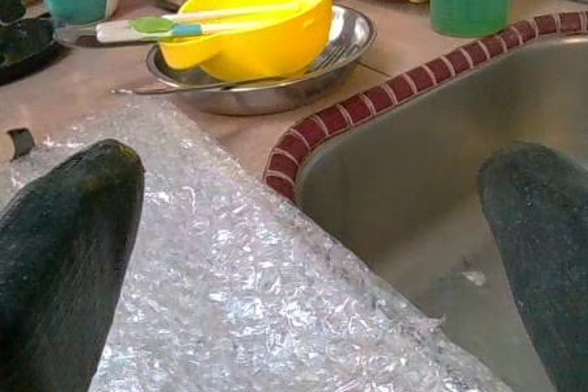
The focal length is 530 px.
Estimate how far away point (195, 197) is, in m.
0.237
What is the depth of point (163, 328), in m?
0.175
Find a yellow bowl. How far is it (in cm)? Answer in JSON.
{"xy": [278, 47], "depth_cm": 32.9}
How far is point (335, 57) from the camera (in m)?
0.367
